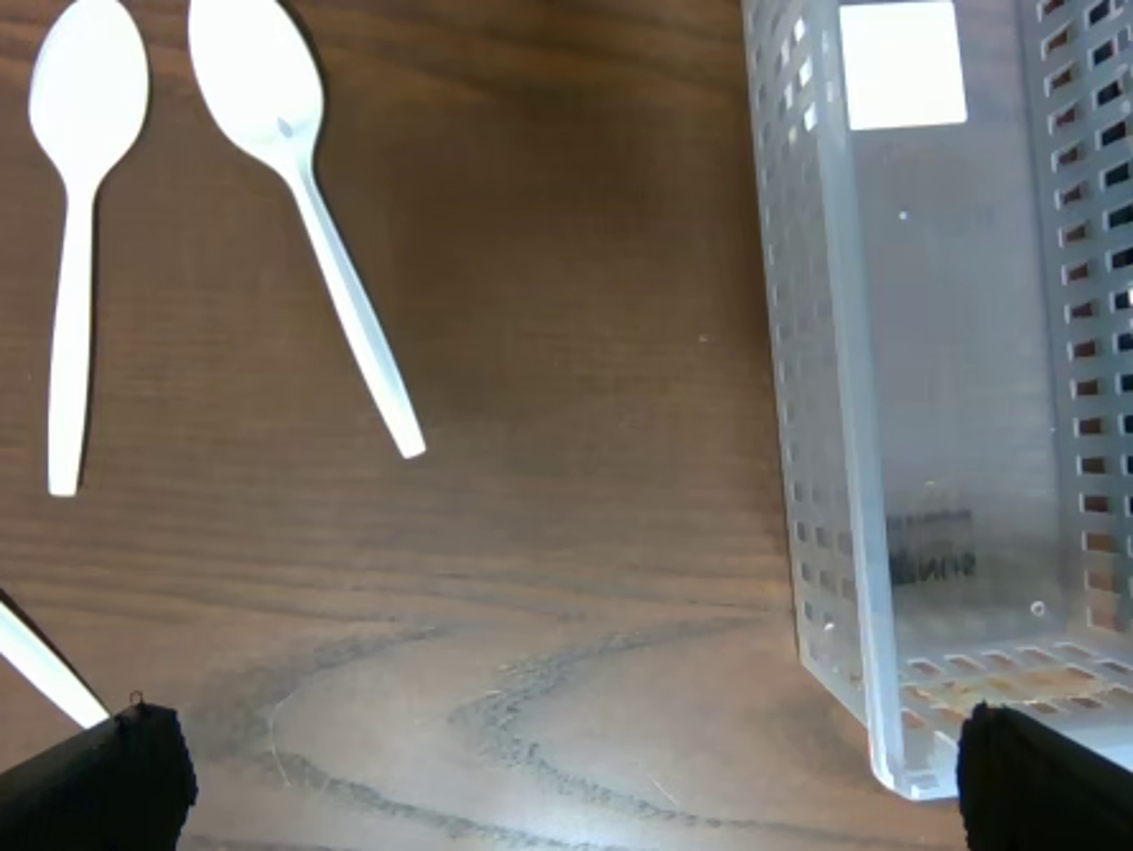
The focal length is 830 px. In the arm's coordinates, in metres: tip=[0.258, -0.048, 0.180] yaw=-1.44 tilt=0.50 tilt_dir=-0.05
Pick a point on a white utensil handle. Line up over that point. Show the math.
White utensil handle: pixel (1, 625)
Going straight down, the gripper lands at: (509, 575)
Offset right in the picture ≈ -0.171 m
Offset up in the picture ≈ -0.017 m
Picture right, in the arm's axes = (cos(yaw), sin(yaw)) = (cos(-1.44), sin(-1.44)) = (0.130, -0.991)
Picture up, in the arm's axes = (-sin(yaw), cos(yaw)) = (0.991, 0.130)
Move = offset right * picture right + offset up * picture up = -0.171 * (0.130, -0.991) + (-0.017) * (0.991, 0.130) = (-0.039, 0.167) m
Target = tip + move = (0.258, -0.048) + (-0.039, 0.167) = (0.219, 0.119) m
Distance to move = sqrt((-0.039)^2 + 0.167^2) = 0.171 m
Lined up before moving (within 0.02 m)? 0.171 >= 0.02, so no
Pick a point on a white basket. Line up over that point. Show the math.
White basket: pixel (1047, 301)
Going straight down, the gripper lands at: (509, 575)
Offset right in the picture ≈ 0.196 m
Offset up in the picture ≈ 0.100 m
Picture right, in the arm's axes = (cos(yaw), sin(yaw)) = (cos(-1.44), sin(-1.44)) = (0.130, -0.991)
Picture up, in the arm's axes = (-sin(yaw), cos(yaw)) = (0.991, 0.130)
Move = offset right * picture right + offset up * picture up = 0.196 * (0.130, -0.991) + 0.100 * (0.991, 0.130) = (0.125, -0.181) m
Target = tip + move = (0.258, -0.048) + (0.125, -0.181) = (0.383, -0.229) m
Distance to move = sqrt(0.125^2 + (-0.181)^2) = 0.220 m
Lined up before moving (within 0.02 m)? 0.220 >= 0.02, so no
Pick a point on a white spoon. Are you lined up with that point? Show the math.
White spoon: pixel (248, 49)
Going straight down, the gripper lands at: (509, 575)
Offset right in the picture ≈ -0.090 m
Offset up in the picture ≈ 0.179 m
Picture right, in the arm's axes = (cos(yaw), sin(yaw)) = (cos(-1.44), sin(-1.44)) = (0.130, -0.991)
Picture up, in the arm's axes = (-sin(yaw), cos(yaw)) = (0.991, 0.130)
Move = offset right * picture right + offset up * picture up = -0.090 * (0.130, -0.991) + 0.179 * (0.991, 0.130) = (0.166, 0.112) m
Target = tip + move = (0.258, -0.048) + (0.166, 0.112) = (0.424, 0.064) m
Distance to move = sqrt(0.166^2 + 0.112^2) = 0.200 m
Lined up (within 0.02 m)? 0.200 >= 0.02, so no
